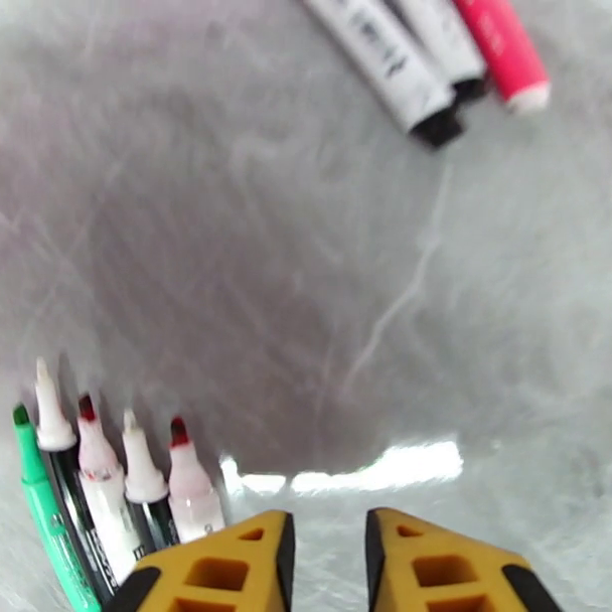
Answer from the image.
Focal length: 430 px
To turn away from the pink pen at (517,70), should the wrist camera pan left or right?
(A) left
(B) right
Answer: A
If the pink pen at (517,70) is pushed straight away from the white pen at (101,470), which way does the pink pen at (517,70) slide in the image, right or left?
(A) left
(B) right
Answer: B
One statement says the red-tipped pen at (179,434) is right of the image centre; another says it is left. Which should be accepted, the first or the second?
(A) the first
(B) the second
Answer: B
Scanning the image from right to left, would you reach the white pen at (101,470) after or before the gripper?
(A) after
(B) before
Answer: A
